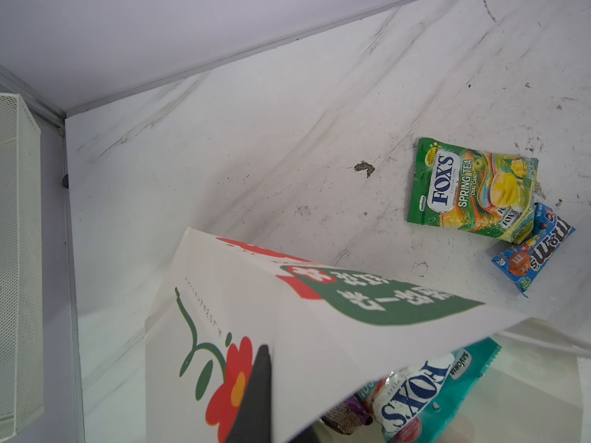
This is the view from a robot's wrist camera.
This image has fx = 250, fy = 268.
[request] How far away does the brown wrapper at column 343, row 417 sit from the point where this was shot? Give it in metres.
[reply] 0.234
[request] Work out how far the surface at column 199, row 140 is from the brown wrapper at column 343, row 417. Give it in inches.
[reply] 17.0
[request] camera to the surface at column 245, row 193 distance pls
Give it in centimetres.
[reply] 42.2
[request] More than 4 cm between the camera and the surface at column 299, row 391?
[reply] Yep
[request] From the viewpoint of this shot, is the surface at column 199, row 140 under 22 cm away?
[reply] Nope
